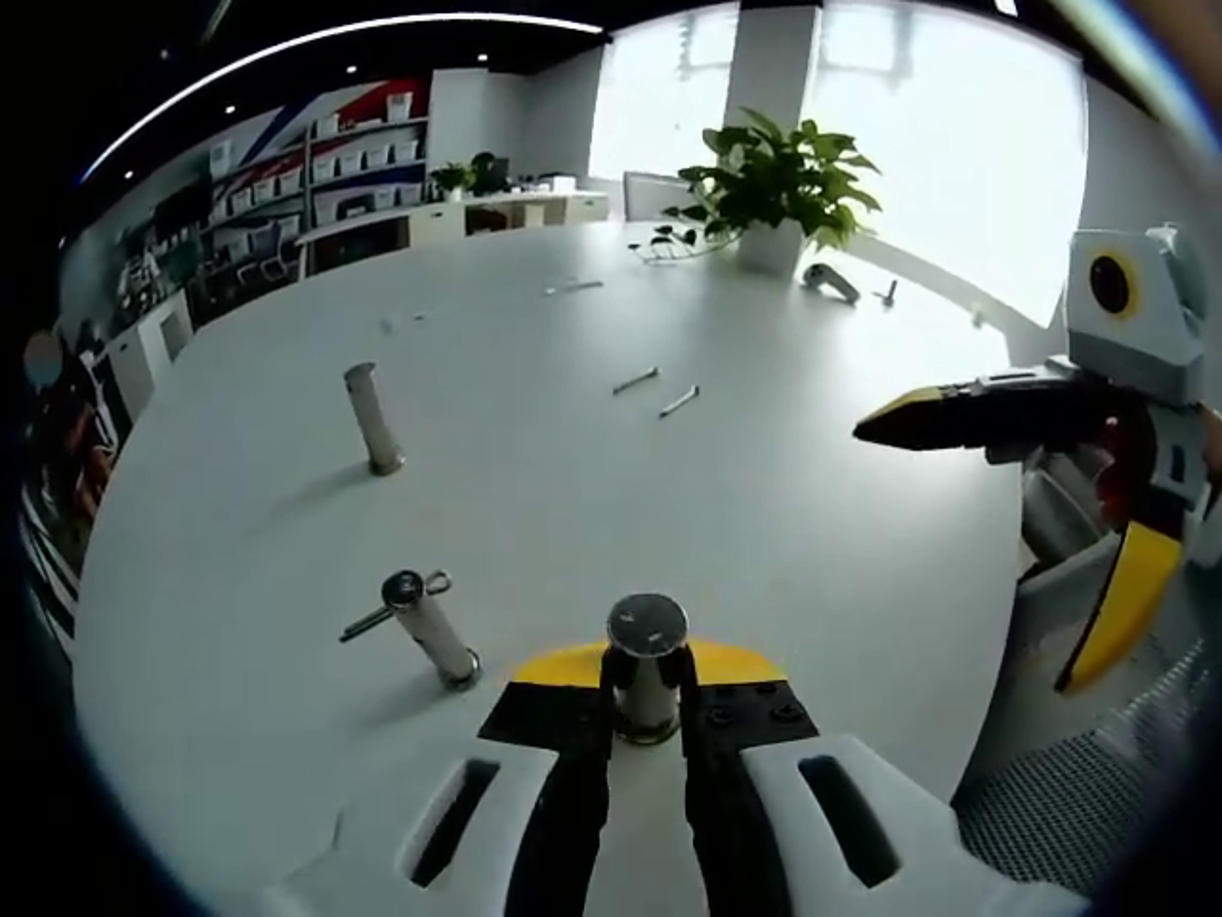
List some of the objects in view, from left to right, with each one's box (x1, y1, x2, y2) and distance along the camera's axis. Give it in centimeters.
- white storage bin: [374, 187, 397, 210], 313.5 cm
- white cabinet: [409, 204, 466, 246], 206.5 cm
- green potted plant: [430, 162, 475, 201], 222.2 cm
- green potted plant: [651, 109, 880, 277], 60.2 cm

